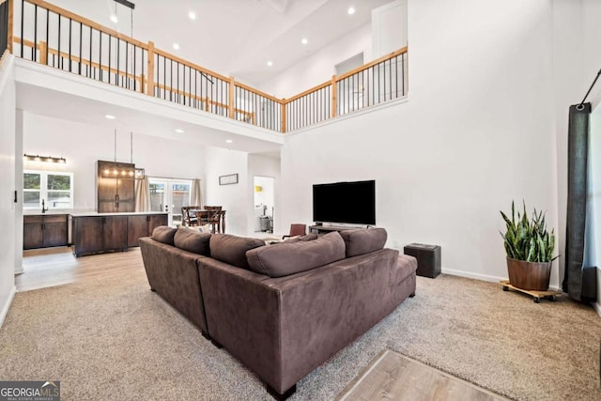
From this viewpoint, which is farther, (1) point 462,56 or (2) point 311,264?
(1) point 462,56

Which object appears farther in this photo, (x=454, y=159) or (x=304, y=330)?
(x=454, y=159)

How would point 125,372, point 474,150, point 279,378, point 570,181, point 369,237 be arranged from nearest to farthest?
point 279,378 → point 125,372 → point 369,237 → point 570,181 → point 474,150

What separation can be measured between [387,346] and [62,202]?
28.4 ft

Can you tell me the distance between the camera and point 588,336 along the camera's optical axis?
195cm

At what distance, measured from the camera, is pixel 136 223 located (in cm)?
579

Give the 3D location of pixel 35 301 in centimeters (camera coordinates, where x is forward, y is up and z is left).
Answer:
(271, -112, 294)

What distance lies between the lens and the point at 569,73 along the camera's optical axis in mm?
2807

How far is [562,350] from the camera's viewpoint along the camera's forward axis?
1.78 metres

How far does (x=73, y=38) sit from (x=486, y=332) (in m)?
10.00

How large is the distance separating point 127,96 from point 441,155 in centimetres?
486

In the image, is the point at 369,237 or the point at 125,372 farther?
the point at 369,237

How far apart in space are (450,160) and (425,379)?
10.2 feet

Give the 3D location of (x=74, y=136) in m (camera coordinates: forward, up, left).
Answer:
(6.78, 1.77, 6.27)

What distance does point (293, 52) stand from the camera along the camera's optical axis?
24.0 feet

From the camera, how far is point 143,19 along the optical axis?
5.95 m

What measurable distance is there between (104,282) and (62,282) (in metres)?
0.59

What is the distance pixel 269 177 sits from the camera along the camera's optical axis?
804 centimetres

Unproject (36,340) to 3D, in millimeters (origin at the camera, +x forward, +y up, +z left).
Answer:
(1958, -1122, 2119)

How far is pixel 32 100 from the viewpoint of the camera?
11.2ft

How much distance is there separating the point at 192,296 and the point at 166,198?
7.93 m

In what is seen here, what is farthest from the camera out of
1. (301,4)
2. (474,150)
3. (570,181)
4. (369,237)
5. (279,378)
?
(301,4)

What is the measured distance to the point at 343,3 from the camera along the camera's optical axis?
18.1 ft
